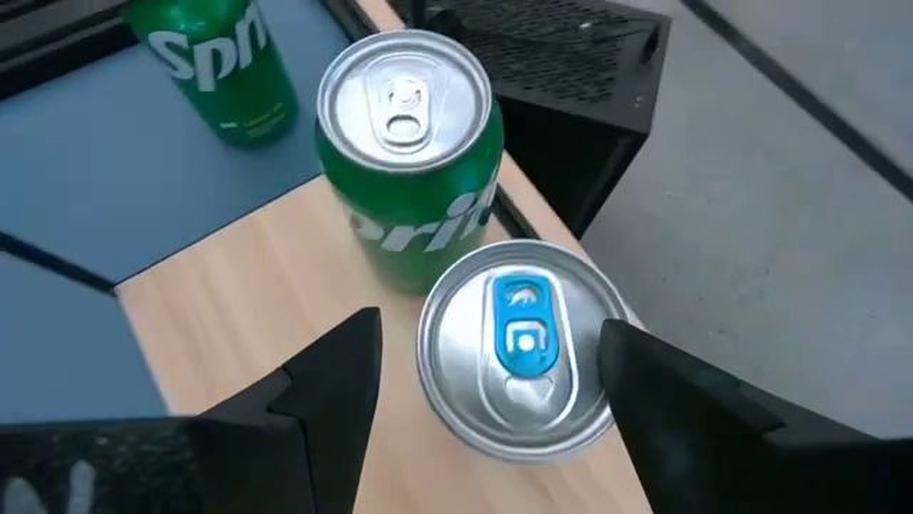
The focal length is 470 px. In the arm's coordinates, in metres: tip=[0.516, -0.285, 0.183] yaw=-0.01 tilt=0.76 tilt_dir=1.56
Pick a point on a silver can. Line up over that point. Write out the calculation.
Silver can: at (522, 350)
Where the gripper would land: (505, 347)
Error right in the picture ≈ 0.004 m
Error up in the picture ≈ -0.001 m
Picture right, in the arm's axes = (cos(yaw), sin(yaw)) = (cos(-0.01), sin(-0.01)) = (1.000, -0.010)
Picture up, in the arm's axes = (-sin(yaw), cos(yaw)) = (0.010, 1.000)
Move = error right × picture right + error up × picture up = 0.004 × (1.000, -0.010) + (-0.001) × (0.010, 1.000) = (0.004, -0.001) m
Goal = tip + move = (0.516, -0.285) + (0.004, -0.001) = (0.520, -0.286) m
Distance to move = √(0.004² + (-0.001)²) = 0.004 m
Already lined up (within 0.02 m)? 0.004 < 0.02, so yes
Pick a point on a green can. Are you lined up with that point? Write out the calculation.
Green can: at (412, 143)
Where the gripper would land: (505, 347)
Error right in the picture ≈ -0.027 m
Error up in the picture ≈ 0.060 m
Picture right, in the arm's axes = (cos(yaw), sin(yaw)) = (cos(-0.01), sin(-0.01)) = (1.000, -0.010)
Picture up, in the arm's axes = (-sin(yaw), cos(yaw)) = (0.010, 1.000)
Move = error right × picture right + error up × picture up = -0.027 × (1.000, -0.010) + 0.060 × (0.010, 1.000) = (-0.026, 0.060) m
Goal = tip + move = (0.516, -0.285) + (-0.026, 0.060) = (0.490, -0.225) m
Distance to move = √((-0.026)² + 0.060²) = 0.065 m
Lined up (within 0.02 m)? 0.065 ≥ 0.02, so no
